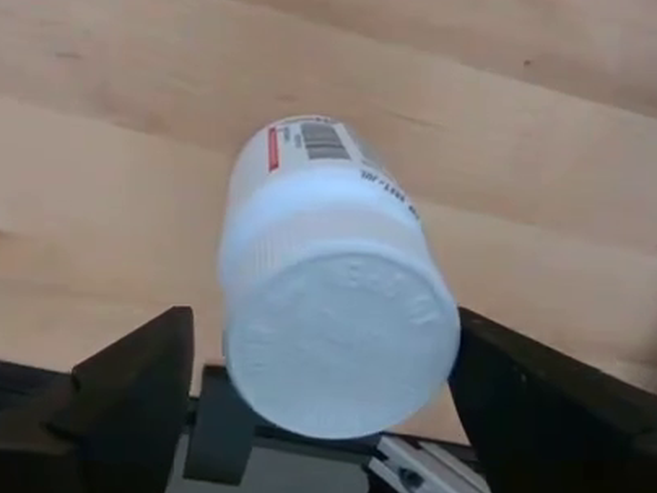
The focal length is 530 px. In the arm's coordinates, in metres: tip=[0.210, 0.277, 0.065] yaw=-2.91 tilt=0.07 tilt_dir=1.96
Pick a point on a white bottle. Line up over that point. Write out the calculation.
White bottle: pixel (337, 306)
Spot straight below the gripper: (326, 326)
Gap right in the picture ≈ 0.000 m
Gap up in the picture ≈ 0.016 m
Picture right, in the arm's axes = (cos(yaw), sin(yaw)) = (cos(-2.91), sin(-2.91)) = (-0.973, -0.230)
Picture up, in the arm's axes = (-sin(yaw), cos(yaw)) = (0.230, -0.973)
Move = gap right × picture right + gap up × picture up = 0.000 × (-0.973, -0.230) + 0.016 × (0.230, -0.973) = (0.004, -0.016) m
Target = tip + move = (0.210, 0.277) + (0.004, -0.016) = (0.214, 0.261) m
Length of the move = √(0.004² + (-0.016)²) = 0.016 m
Lined up already (within 0.02 m)? 0.016 < 0.02, so yes
